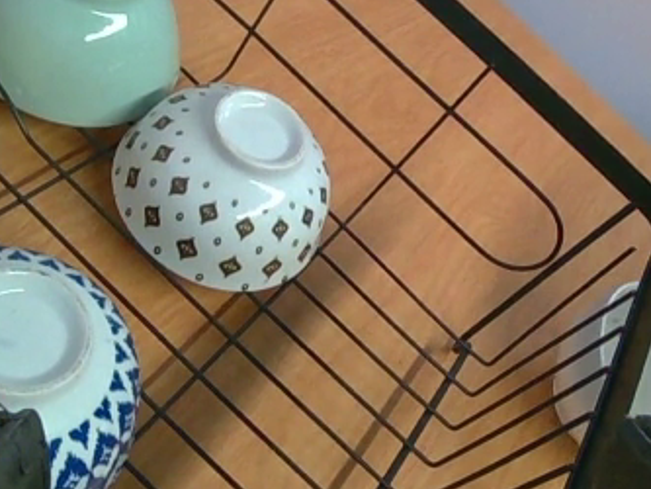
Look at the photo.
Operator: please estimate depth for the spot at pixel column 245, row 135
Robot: Roughly 0.360 m.
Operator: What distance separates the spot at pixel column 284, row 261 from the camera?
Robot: 0.378 m, roughly.
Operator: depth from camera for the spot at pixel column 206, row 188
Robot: About 0.352 m.
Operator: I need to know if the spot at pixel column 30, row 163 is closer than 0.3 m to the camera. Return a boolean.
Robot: False
